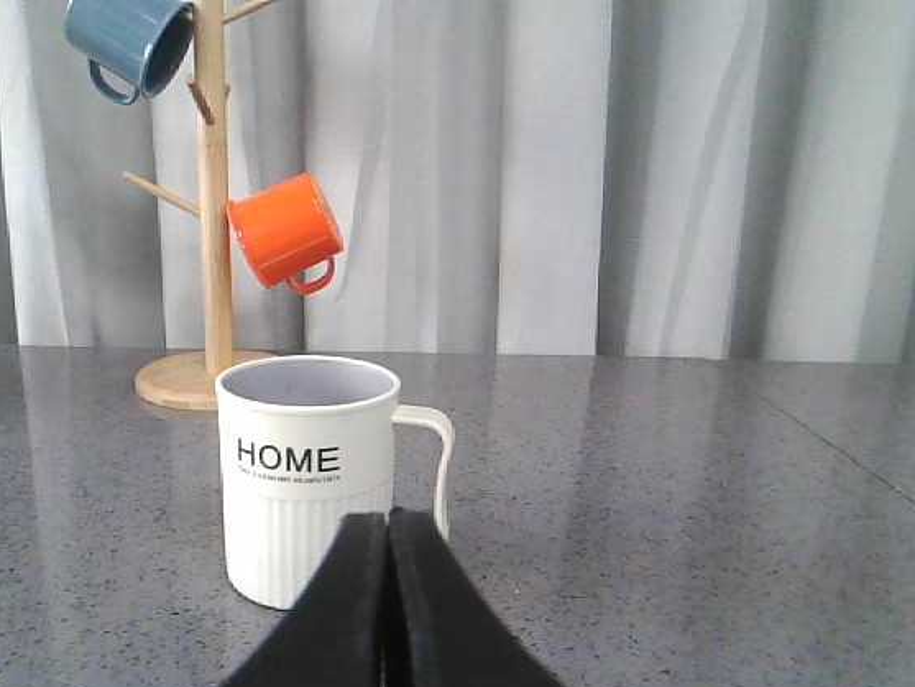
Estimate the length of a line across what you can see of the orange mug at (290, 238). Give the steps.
Real size ≈ 7.1 cm
Opposite edges: (246, 257), (334, 221)
Apparent size = √((334 − 246)² + (257 − 221)²) = 95 px
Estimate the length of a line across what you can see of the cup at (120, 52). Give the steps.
Real size ≈ 7.1 cm
Opposite edges: (84, 52), (184, 52)
Apparent size = 184 − 84 = 100 px
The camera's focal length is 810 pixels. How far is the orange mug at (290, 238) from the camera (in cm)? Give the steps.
Depth = focal length × real size / apparent size = 810 × 7.1 / 95 = 60.5 cm
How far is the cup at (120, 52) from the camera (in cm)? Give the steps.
Depth = focal length × real size / apparent size = 810 × 7.1 / 100 = 57.5 cm
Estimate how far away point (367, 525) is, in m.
0.107
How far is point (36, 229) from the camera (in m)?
0.731
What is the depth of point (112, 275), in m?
0.783
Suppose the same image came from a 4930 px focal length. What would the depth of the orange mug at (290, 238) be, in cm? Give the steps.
Depth = focal length × real size / apparent size = 4930 × 7.1 / 95 = 368.5 cm
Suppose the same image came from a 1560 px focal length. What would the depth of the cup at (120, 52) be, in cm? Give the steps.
Depth = focal length × real size / apparent size = 1560 × 7.1 / 100 = 110.8 cm
